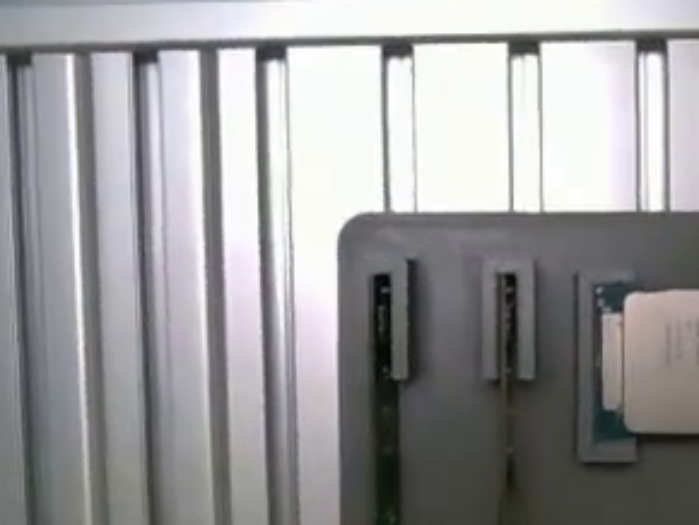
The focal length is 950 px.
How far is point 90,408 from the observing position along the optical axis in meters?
0.311

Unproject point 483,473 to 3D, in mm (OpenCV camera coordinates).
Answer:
(41, 64, 281)

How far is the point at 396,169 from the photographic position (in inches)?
11.88

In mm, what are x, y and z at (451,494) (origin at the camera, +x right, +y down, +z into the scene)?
(31, 71, 283)

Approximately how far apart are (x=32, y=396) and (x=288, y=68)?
131 mm

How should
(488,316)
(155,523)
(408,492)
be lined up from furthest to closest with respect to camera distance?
1. (155,523)
2. (408,492)
3. (488,316)

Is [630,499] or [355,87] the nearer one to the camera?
[630,499]

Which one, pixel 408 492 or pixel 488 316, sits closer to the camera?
pixel 488 316

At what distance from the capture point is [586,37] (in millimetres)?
295

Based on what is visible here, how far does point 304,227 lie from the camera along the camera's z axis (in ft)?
0.995

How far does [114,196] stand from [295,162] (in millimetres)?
58

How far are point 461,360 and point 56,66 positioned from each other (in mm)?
156

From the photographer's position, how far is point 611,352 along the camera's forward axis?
267 millimetres

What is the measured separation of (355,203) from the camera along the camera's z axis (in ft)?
0.989

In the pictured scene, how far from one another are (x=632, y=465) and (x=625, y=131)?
0.339ft

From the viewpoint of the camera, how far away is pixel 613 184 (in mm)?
289

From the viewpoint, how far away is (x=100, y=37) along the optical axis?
31.5 centimetres

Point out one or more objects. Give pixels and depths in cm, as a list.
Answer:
- square silver processor (688,360): 26.3 cm
